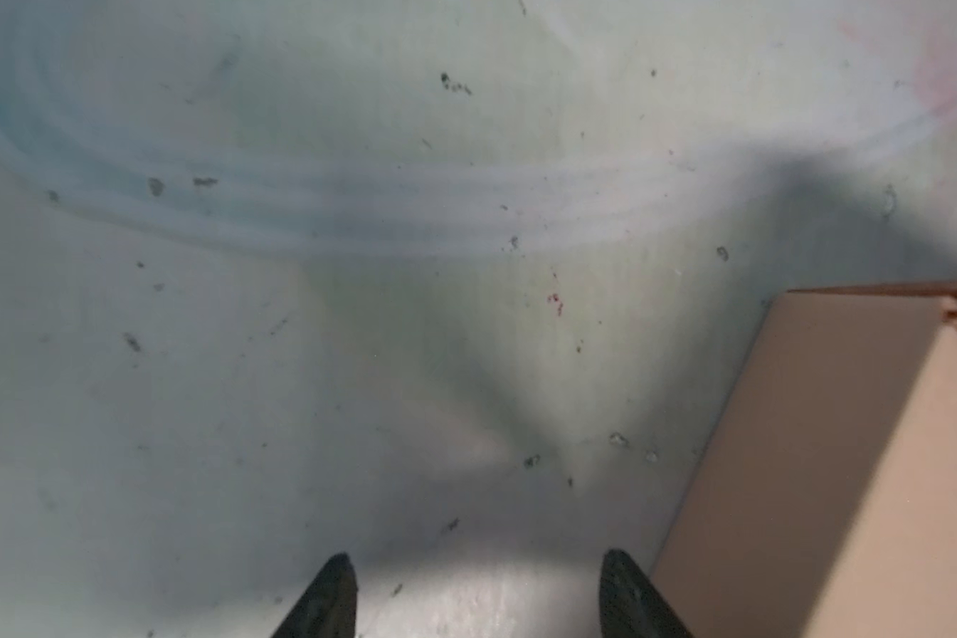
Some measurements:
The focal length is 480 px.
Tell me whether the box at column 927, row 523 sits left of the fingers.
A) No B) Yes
A) No
